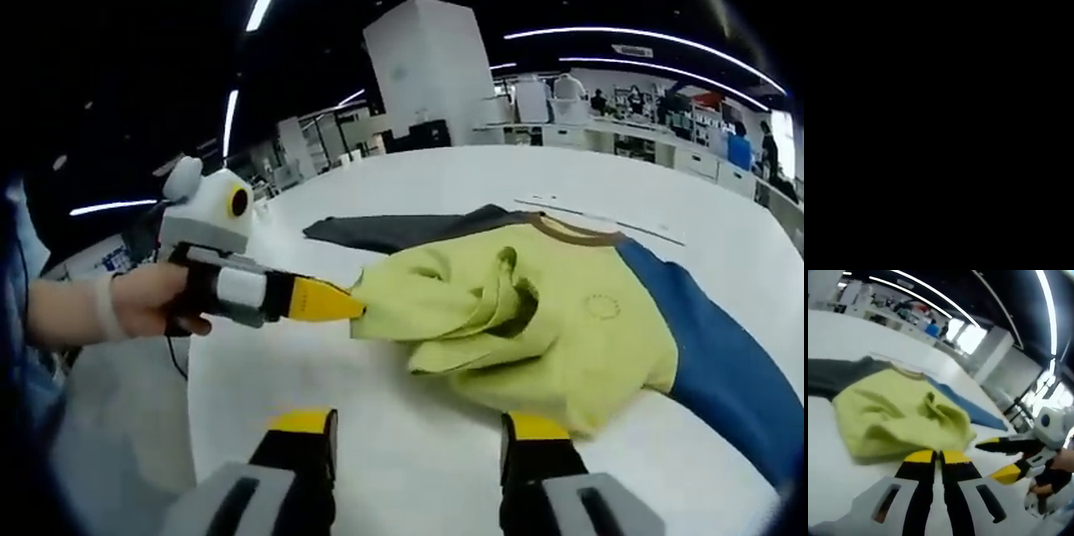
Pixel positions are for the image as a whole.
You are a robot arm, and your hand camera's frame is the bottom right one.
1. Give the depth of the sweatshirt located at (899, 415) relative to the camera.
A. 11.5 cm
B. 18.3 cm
B.
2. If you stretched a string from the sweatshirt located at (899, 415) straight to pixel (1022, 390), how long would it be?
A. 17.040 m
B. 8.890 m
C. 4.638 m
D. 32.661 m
C.
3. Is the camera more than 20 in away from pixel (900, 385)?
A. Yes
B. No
B.
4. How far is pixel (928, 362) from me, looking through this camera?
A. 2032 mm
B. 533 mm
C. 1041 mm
B.
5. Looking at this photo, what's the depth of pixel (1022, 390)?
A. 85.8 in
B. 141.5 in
B.
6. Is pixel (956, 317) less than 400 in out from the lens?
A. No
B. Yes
B.
